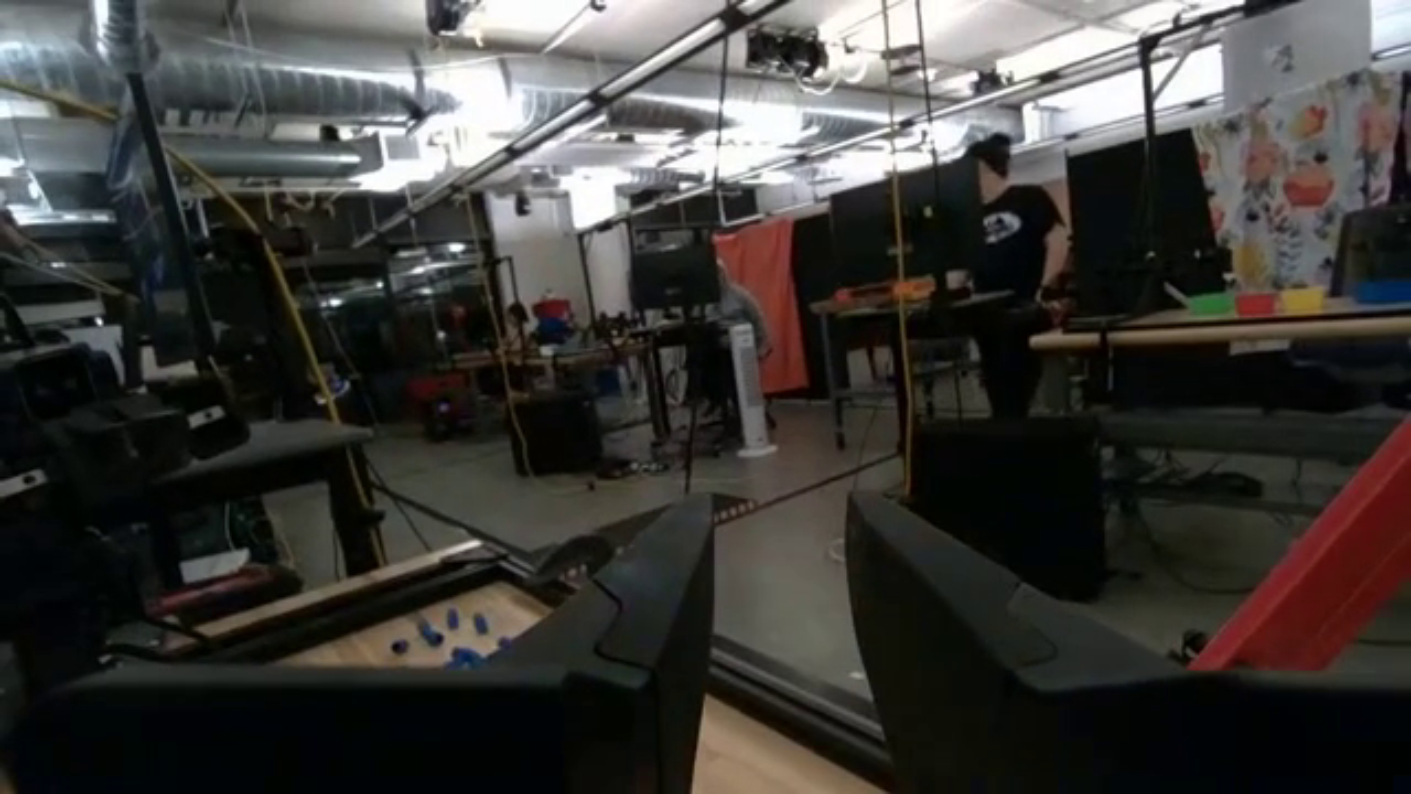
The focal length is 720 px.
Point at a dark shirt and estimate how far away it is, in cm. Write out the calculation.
Pixel: (1021, 212)
Endpoints: (1010, 290), (1027, 185)
Apparent span = sqrt((1027 - 1010)**2 + (290 - 185)**2) = 106 px
True span ~ 43.8 cm
Distance from the camera = focal length * true span / apparent span = 720 * 43.8 / 106 = 297.5 cm
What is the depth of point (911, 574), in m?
0.080
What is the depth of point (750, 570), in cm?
291.0
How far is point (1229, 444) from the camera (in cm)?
223.3
